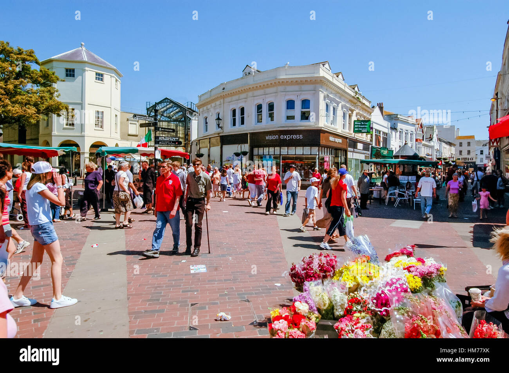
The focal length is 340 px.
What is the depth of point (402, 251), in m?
3.873
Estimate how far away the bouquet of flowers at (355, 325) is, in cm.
261.5
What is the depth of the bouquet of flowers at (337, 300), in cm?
298.6
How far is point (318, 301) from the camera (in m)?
3.012
